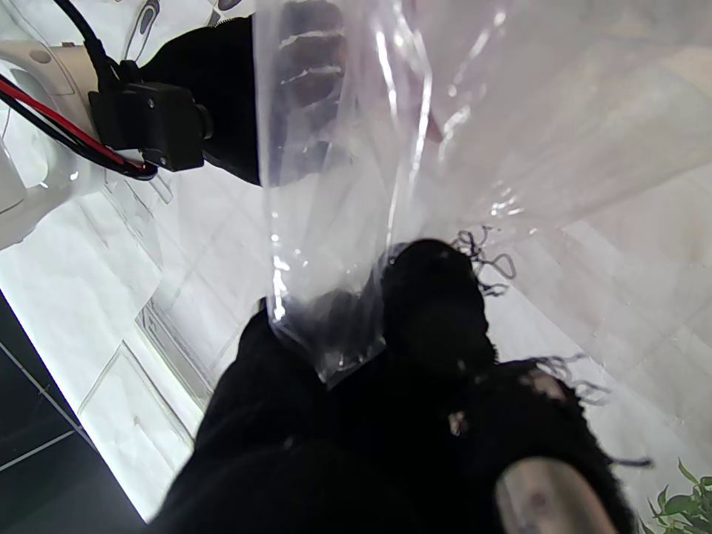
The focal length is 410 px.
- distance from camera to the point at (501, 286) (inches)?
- approximately 17.0 inches
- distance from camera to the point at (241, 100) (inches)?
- approximately 9.9 inches
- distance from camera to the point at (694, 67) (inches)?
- approximately 15.6 inches
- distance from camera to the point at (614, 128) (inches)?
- approximately 16.4 inches
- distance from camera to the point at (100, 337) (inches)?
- approximately 27.4 inches
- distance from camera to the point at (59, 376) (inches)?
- approximately 29.2 inches
